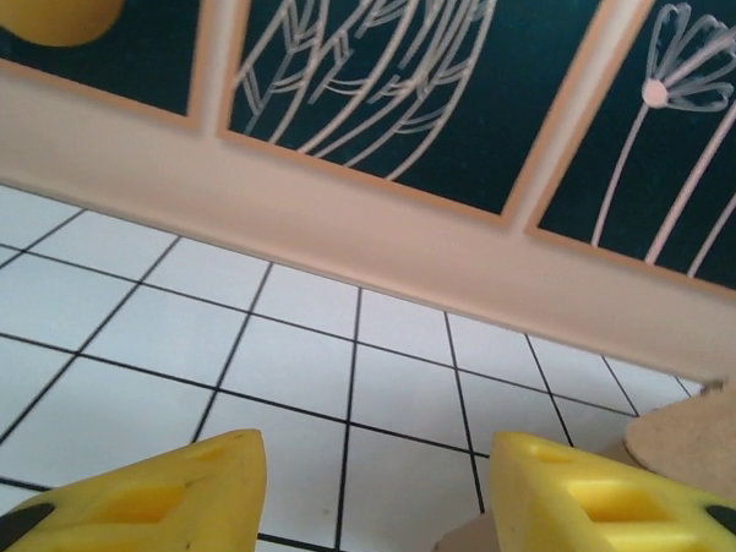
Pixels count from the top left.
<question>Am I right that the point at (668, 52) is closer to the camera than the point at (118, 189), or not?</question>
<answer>yes</answer>
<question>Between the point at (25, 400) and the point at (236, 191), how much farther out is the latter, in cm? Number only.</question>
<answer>23.5</answer>
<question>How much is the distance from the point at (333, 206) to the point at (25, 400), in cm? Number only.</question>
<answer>33.3</answer>
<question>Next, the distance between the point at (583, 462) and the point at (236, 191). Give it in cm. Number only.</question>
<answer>50.3</answer>
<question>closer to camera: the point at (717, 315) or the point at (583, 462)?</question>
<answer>point at (583, 462)</answer>
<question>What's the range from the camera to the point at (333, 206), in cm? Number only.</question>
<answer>53.5</answer>
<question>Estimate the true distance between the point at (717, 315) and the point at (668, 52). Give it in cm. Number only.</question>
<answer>32.5</answer>
